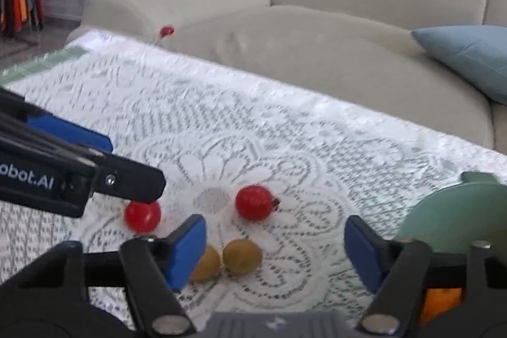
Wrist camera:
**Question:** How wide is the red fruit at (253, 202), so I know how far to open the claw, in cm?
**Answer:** 3.2

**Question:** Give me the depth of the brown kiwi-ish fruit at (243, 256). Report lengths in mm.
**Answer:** 239

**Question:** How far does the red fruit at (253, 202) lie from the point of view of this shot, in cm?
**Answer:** 28.7

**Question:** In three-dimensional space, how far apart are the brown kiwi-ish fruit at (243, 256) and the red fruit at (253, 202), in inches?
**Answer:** 2.2

